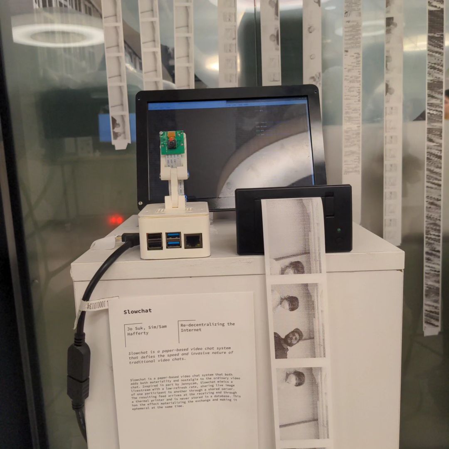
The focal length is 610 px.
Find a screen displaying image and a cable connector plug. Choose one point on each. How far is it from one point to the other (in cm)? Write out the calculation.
Screen displaying image: at (234, 145), depth ≈ 67.9 cm
Cable connector plug: at (77, 371), depth ≈ 51.1 cm
Difference across the image ≈ 24.9 cm
Depth difference = 67.9 − 51.1 = 16.8 cm
Total distance = √(difference across the image² + depth difference²) = √(24.9² + 16.8²) = 30.0 cm
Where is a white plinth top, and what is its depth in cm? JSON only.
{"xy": [230, 260], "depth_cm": 51.5}
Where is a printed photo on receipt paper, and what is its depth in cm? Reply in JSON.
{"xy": [293, 237], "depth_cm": 51.0}
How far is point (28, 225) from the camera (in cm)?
83.6
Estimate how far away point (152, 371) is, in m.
0.52
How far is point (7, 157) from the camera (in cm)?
81.6
